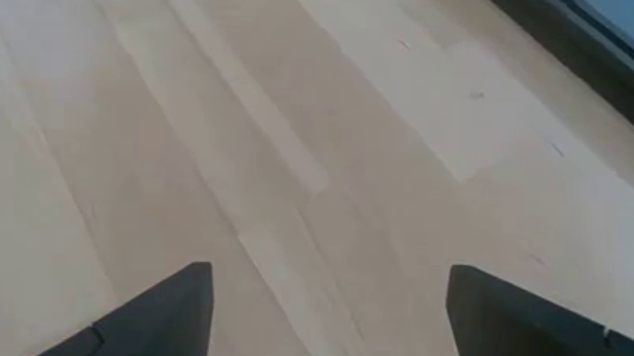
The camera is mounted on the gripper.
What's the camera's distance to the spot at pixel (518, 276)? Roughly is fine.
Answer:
The scene depth at the spot at pixel (518, 276) is 195 mm.
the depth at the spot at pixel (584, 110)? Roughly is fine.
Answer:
The distance from the camera to the spot at pixel (584, 110) is 253 mm.
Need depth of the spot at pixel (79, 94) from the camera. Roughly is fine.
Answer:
The z-distance from the camera to the spot at pixel (79, 94) is 221 mm.
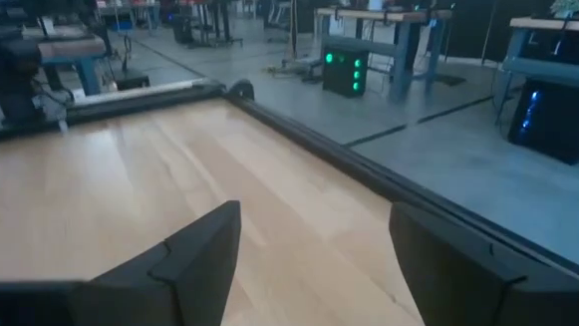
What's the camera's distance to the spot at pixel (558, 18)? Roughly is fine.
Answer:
The scene depth at the spot at pixel (558, 18) is 2149 mm.
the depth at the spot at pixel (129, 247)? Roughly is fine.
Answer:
The distance from the camera to the spot at pixel (129, 247) is 312 mm.
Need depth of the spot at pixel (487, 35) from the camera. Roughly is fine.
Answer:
The z-distance from the camera to the spot at pixel (487, 35) is 3956 mm.
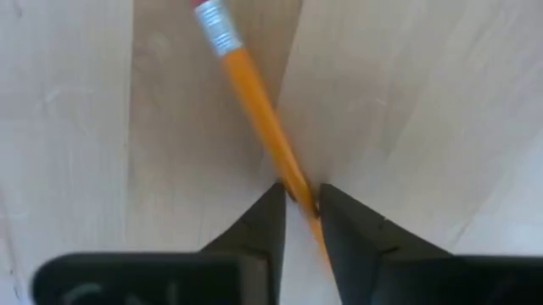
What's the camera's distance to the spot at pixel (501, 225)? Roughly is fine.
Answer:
The scene depth at the spot at pixel (501, 225) is 107 mm.
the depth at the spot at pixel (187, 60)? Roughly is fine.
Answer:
The distance from the camera to the spot at pixel (187, 60) is 81 mm.
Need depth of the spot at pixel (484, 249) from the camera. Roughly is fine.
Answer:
The z-distance from the camera to the spot at pixel (484, 249) is 113 mm.
